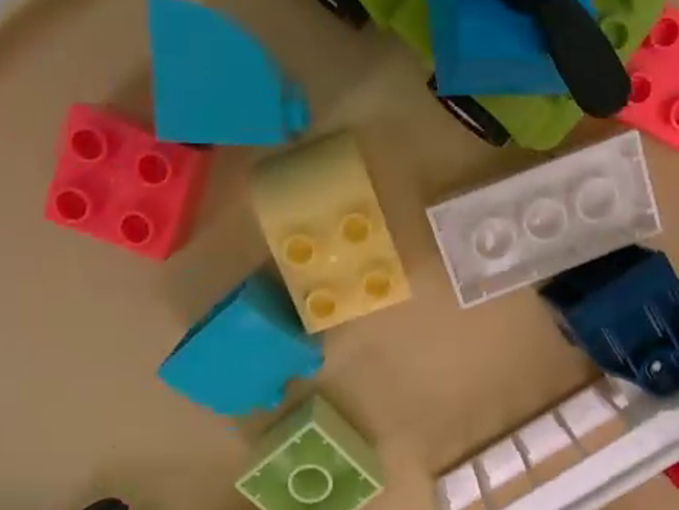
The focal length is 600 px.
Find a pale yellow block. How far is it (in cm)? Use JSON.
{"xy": [330, 227], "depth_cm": 16.8}
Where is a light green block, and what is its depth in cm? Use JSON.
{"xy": [311, 472], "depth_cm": 18.9}
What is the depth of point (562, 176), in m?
0.179
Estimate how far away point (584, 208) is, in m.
0.182
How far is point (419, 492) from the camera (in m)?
0.217
